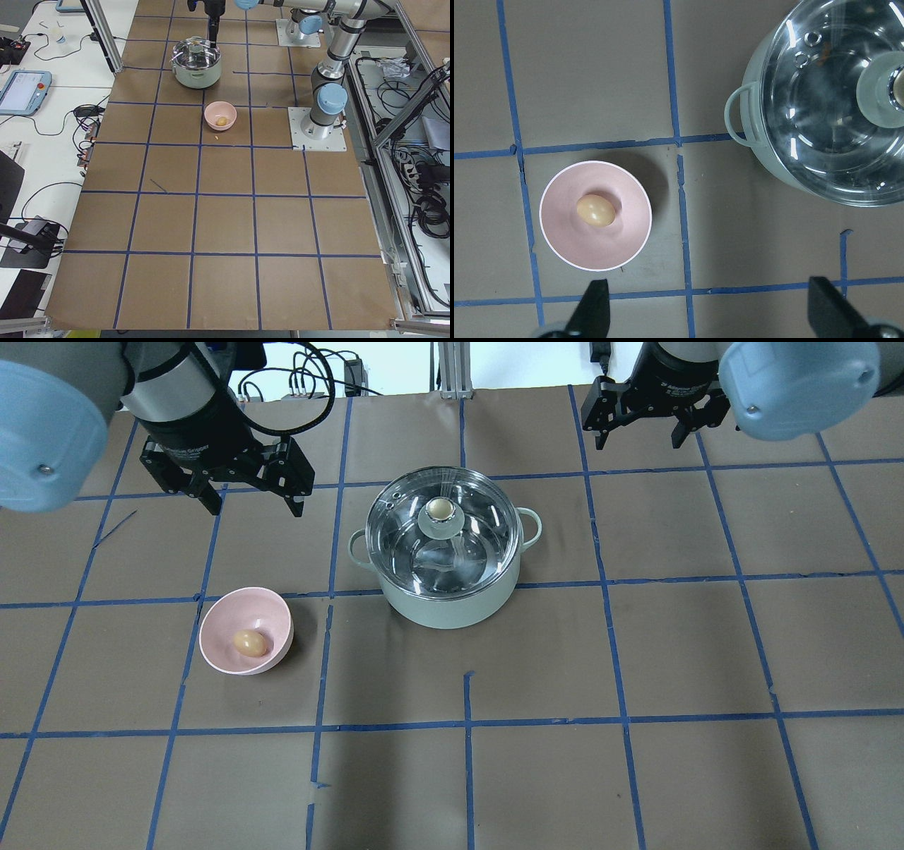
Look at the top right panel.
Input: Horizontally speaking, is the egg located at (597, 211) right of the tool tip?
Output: No
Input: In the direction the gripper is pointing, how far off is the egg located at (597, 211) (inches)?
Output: Approximately 11.6 inches
